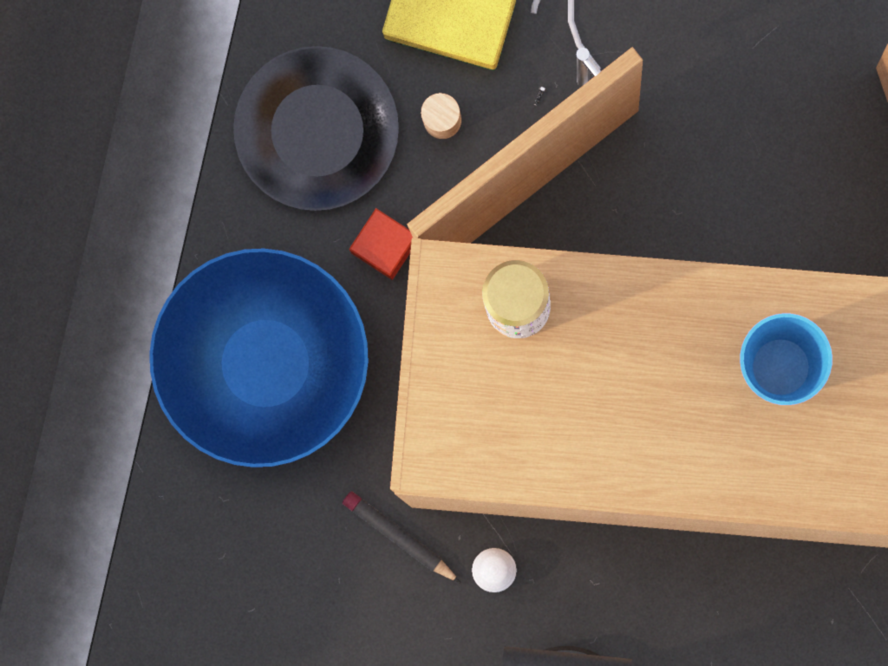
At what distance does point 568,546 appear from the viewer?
11.986 ft

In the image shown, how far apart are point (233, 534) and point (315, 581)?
8.5 cm

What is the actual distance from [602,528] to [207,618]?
367 millimetres

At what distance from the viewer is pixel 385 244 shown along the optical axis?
3636 millimetres

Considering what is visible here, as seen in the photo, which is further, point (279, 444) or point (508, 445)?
point (279, 444)

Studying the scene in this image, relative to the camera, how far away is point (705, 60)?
12.085 feet

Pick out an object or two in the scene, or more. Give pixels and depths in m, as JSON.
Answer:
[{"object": "bowl", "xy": [258, 357], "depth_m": 3.673}, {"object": "cylinder", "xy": [441, 115], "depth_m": 3.633}]

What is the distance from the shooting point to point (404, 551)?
12.002ft

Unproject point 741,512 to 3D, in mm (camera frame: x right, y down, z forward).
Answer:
(245, 147, 3326)

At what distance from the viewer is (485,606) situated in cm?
365.2

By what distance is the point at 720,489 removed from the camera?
3328mm

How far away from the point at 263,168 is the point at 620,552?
47.6cm

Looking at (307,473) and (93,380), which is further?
(93,380)

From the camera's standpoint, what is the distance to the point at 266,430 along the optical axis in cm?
365.6

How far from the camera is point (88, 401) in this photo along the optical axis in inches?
176.95

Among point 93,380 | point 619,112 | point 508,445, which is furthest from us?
point 93,380

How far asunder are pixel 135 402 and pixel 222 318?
0.839 meters

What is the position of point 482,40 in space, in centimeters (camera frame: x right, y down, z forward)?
(3.5, -26.5, 365.4)
